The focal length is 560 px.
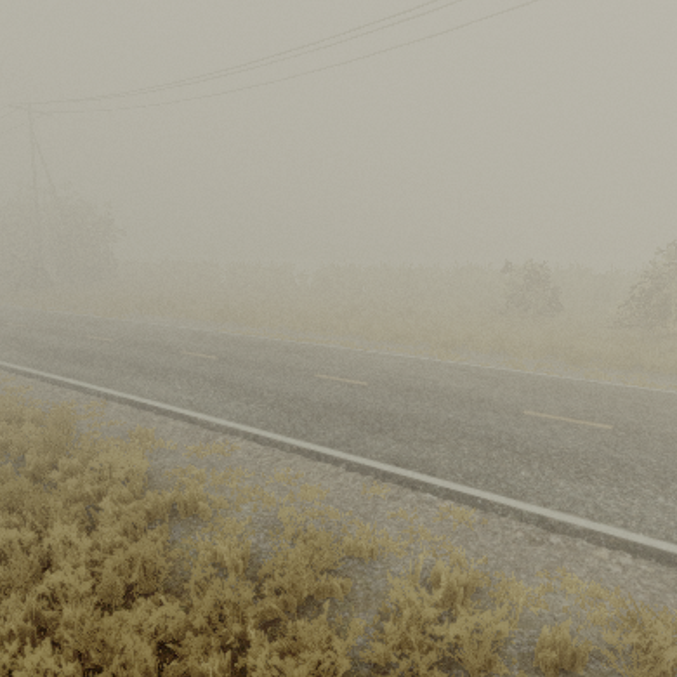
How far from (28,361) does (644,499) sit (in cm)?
1569

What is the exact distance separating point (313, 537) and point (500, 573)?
7.23ft

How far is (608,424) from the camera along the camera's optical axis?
10796mm

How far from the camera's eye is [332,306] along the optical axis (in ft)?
88.3

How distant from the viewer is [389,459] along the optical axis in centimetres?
928

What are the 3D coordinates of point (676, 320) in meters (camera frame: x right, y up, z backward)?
(9.77, 0.40, -18.18)

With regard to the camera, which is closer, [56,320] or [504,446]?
[504,446]

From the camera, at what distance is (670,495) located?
817 cm

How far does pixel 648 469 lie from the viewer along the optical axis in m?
8.93

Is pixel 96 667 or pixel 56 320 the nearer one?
pixel 96 667

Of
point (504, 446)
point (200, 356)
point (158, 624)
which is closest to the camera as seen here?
point (158, 624)

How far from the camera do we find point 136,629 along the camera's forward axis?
484cm

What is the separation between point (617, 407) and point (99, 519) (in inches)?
394

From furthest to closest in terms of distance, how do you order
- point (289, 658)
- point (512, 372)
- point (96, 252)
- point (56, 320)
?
point (96, 252)
point (56, 320)
point (512, 372)
point (289, 658)

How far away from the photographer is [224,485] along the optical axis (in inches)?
336

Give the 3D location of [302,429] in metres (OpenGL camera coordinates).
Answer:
(-0.73, -1.77, -10.51)

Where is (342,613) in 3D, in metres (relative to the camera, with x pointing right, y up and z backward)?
(0.03, -2.94, -5.72)

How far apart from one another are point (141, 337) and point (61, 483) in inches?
470

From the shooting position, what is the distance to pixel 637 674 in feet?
16.1

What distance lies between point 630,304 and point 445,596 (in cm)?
1636

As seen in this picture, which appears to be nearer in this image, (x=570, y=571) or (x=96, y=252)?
(x=570, y=571)

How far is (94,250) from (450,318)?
2599 cm

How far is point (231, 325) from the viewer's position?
903 inches
